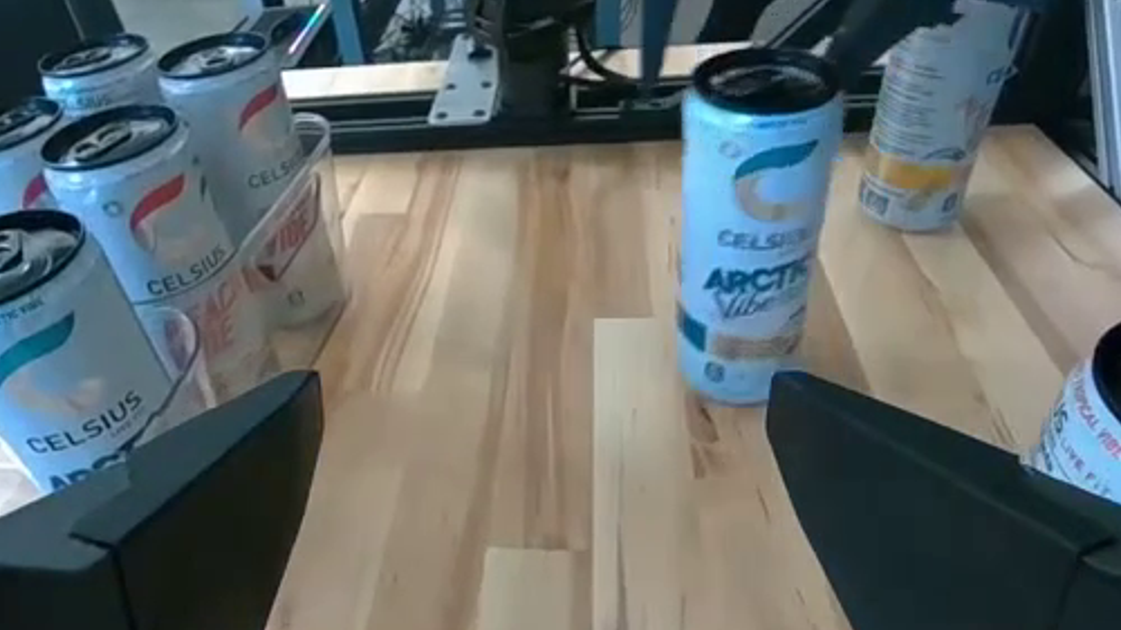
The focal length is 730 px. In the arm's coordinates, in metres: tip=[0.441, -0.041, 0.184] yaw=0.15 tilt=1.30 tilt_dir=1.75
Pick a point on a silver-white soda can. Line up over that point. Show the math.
Silver-white soda can: at (1119, 442)
Spot straight below the gripper: below the picture
Gap right in the picture: about 0.108 m
Gap up in the picture: about 0.018 m
Picture right, in the arm's axes = (cos(yaw), sin(yaw)) = (cos(0.15), sin(0.15)) = (0.989, 0.149)
Picture up, in the arm's axes = (-sin(yaw), cos(yaw)) = (-0.149, 0.989)
Move = gap right * picture right + gap up * picture up = 0.108 * (0.989, 0.149) + 0.018 * (-0.149, 0.989) = (0.104, 0.034) m
Target = tip + move = (0.441, -0.041) + (0.104, 0.034) = (0.545, -0.007) m
Length of the move = sqrt(0.104^2 + 0.034^2) = 0.109 m
Lined up to begin with (within 0.02 m)? 0.109 >= 0.02, so no
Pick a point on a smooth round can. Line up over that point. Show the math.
Smooth round can: at (223, 86)
Spot straight below the gripper: below the picture
Gap right in the picture: about -0.139 m
Gap up in the picture: about 0.250 m
Picture right, in the arm's axes = (cos(yaw), sin(yaw)) = (cos(0.15), sin(0.15)) = (0.989, 0.149)
Picture up, in the arm's axes = (-sin(yaw), cos(yaw)) = (-0.149, 0.989)
Move = gap right * picture right + gap up * picture up = -0.139 * (0.989, 0.149) + 0.250 * (-0.149, 0.989) = (-0.175, 0.227) m
Target = tip + move = (0.441, -0.041) + (-0.175, 0.227) = (0.266, 0.186) m
Length of the move = sqrt((-0.175)^2 + 0.227^2) = 0.287 m
Lined up to begin with (within 0.02 m)? 0.287 >= 0.02, so no
